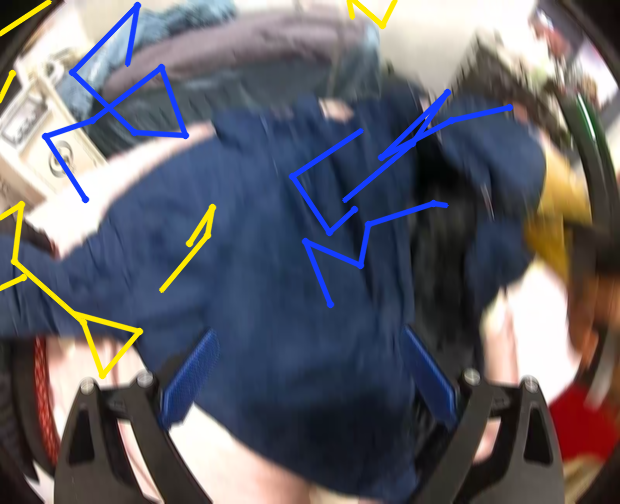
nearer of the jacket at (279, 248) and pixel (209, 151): The jacket at (279, 248).
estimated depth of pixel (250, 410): 0.198 m.
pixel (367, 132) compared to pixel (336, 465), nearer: Pixel (336, 465).
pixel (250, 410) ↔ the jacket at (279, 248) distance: 0.178 m.
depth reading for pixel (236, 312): 0.235 m.
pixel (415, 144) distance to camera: 0.308 m.
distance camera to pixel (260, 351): 0.221 m.
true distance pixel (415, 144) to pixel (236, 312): 0.340 m.
